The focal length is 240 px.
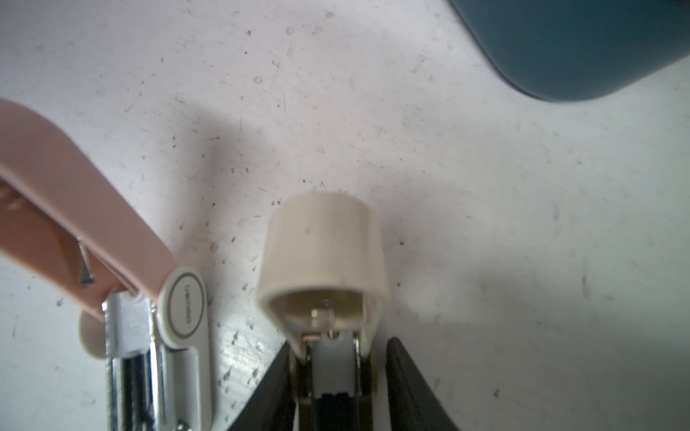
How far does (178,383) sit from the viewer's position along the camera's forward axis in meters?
0.08

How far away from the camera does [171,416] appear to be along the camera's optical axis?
3.18 inches

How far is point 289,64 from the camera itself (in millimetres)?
117

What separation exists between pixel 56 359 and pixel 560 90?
23.1 cm

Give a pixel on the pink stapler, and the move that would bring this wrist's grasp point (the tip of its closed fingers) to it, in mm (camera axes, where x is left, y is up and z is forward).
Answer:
(74, 208), offset (60, 51, -40)

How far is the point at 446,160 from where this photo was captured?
0.11m

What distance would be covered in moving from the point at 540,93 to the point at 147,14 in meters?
0.19

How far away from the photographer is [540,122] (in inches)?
4.59

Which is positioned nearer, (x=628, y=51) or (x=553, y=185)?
(x=628, y=51)

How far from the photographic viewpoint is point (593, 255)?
108mm

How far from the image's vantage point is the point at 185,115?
112mm

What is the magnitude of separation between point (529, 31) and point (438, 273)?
94 mm

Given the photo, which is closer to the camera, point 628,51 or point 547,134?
point 628,51

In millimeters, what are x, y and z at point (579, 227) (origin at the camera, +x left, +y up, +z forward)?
(-106, -7, 109)

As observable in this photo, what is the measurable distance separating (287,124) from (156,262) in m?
0.07

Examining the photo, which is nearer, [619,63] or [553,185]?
[619,63]

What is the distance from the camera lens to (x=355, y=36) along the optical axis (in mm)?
121

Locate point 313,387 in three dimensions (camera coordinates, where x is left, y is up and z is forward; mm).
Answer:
(10, -53, 78)
